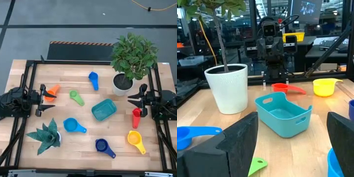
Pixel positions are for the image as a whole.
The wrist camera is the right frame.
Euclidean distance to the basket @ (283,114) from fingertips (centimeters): 38.4
